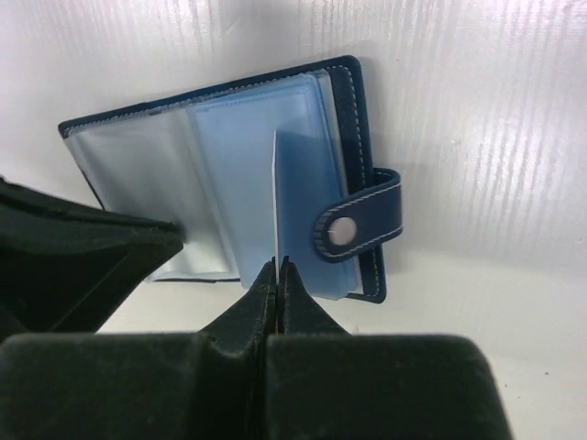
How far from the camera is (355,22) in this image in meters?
0.133

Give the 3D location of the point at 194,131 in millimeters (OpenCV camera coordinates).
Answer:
(-45, -40, 159)

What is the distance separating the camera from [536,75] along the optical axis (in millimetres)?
123

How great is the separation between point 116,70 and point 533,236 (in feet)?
0.667

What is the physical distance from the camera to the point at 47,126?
0.201 meters

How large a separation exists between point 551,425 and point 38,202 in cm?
26.3

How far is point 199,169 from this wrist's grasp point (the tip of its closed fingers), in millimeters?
62

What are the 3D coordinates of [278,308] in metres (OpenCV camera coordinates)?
(-0.005, 0.023, 0.097)

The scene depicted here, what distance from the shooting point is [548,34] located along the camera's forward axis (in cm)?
11.7

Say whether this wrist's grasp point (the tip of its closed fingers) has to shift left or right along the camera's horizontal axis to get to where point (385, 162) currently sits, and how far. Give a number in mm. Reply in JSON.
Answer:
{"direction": "right", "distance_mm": 44}

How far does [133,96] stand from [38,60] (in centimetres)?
5.8

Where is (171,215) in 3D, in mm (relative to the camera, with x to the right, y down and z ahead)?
(-68, -3, 195)

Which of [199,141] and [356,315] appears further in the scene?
[356,315]

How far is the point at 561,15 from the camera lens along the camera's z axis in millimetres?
114

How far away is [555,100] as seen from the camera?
125 millimetres

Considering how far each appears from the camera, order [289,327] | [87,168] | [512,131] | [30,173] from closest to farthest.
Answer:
[289,327], [512,131], [87,168], [30,173]

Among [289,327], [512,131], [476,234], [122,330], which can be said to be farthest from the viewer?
[122,330]

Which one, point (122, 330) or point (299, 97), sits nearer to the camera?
point (299, 97)

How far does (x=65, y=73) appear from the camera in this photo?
18.2 cm

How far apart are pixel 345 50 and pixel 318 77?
0.017 metres

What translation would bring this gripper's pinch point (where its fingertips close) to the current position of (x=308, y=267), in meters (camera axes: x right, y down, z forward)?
(0.011, 0.000, 0.005)

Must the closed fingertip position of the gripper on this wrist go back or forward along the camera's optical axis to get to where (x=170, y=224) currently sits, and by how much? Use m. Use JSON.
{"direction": "forward", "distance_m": 0.043}

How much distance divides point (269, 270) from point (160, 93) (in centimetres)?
10.4

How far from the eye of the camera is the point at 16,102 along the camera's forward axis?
0.200 metres

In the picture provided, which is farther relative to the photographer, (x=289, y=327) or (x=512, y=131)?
(x=512, y=131)

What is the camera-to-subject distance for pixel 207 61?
0.157 metres

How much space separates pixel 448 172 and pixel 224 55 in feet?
0.350
